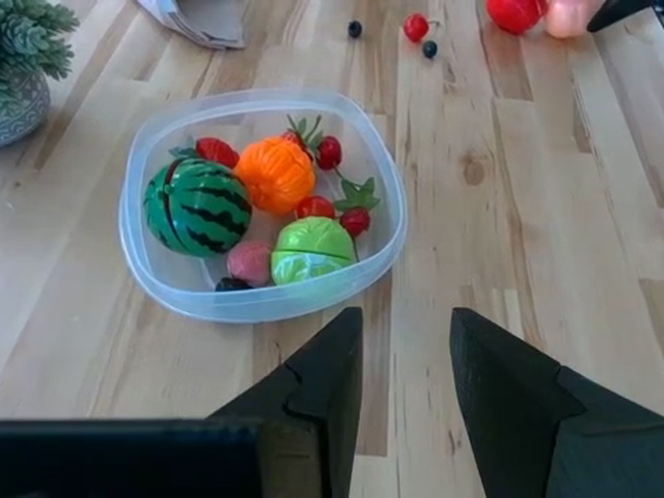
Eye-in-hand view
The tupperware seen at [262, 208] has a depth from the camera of 31 cm.
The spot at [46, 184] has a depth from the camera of 34 cm.
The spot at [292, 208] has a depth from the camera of 31 cm.
